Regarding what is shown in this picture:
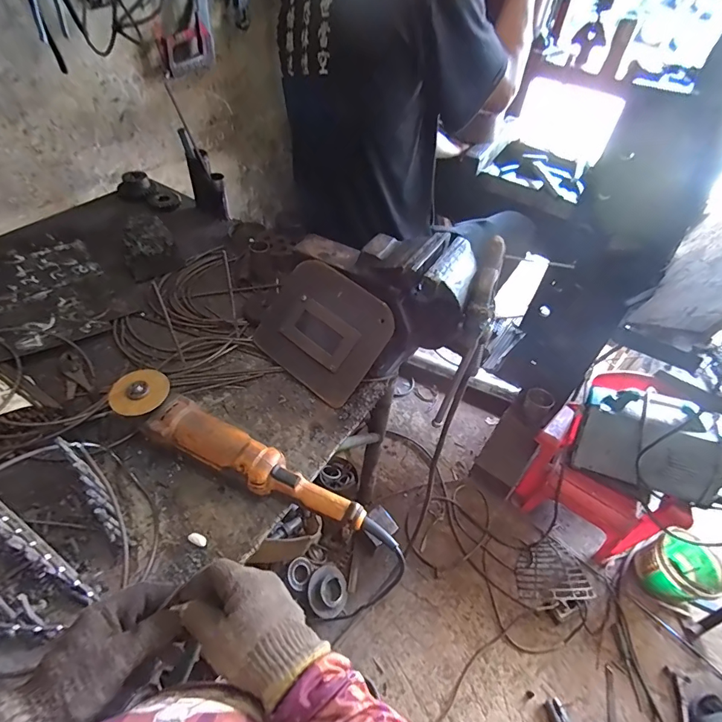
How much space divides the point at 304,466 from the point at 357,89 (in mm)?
605

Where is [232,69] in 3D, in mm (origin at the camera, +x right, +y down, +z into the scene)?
(-413, -936, 1332)

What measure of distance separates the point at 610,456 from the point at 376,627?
872 millimetres

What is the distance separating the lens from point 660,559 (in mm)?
1268

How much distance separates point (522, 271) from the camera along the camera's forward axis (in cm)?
140.3

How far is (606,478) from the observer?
1310 millimetres

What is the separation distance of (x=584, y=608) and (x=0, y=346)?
1.56m

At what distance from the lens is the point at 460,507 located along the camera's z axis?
4.851ft

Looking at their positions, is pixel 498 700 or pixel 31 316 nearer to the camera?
pixel 31 316

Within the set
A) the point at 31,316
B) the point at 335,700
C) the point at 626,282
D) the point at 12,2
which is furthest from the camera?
the point at 626,282

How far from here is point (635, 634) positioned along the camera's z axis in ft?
4.10

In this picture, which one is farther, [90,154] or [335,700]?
[90,154]

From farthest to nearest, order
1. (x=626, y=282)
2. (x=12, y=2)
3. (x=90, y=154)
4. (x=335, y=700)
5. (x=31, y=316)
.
1. (x=626, y=282)
2. (x=90, y=154)
3. (x=12, y=2)
4. (x=31, y=316)
5. (x=335, y=700)

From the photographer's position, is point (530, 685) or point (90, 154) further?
point (530, 685)

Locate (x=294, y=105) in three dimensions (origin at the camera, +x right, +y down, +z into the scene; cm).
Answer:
(-12.7, -48.7, 79.1)

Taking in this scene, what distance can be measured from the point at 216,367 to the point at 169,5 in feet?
3.40

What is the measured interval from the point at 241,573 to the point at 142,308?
57.6 centimetres

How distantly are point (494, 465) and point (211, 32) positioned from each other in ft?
5.23

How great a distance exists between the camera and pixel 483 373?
1813 mm

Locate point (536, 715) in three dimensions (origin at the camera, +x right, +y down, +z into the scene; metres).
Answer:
(0.466, 0.943, 1.105)

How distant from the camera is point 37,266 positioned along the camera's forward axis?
2.692 feet

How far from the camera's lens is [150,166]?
117.5 cm

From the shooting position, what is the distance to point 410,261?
61.1 centimetres
